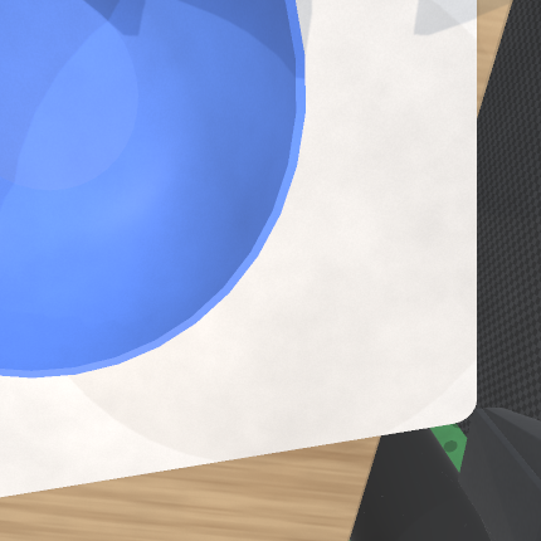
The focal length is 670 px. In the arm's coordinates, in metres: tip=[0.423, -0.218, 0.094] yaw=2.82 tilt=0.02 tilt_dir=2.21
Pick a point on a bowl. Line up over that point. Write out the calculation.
Bowl: pixel (18, 165)
Spot straight below the gripper: (198, 230)
Gap right in the picture ≈ -0.076 m
Gap up in the picture ≈ 0.018 m
Picture right, in the arm's axes = (cos(yaw), sin(yaw)) = (cos(2.82), sin(2.82)) = (-0.949, 0.316)
Picture up, in the arm's axes = (-sin(yaw), cos(yaw)) = (-0.316, -0.949)
Move = gap right · picture right + gap up · picture up = -0.076 · (-0.949, 0.316) + 0.018 · (-0.316, -0.949) = (0.066, -0.041) m
Goal = tip + move = (0.423, -0.218) + (0.066, -0.041) = (0.489, -0.259) m
Length of the move = √(0.066² + (-0.041)²) = 0.078 m
Lined up to begin with (within 0.02 m)? 0.078 ≥ 0.02, so no
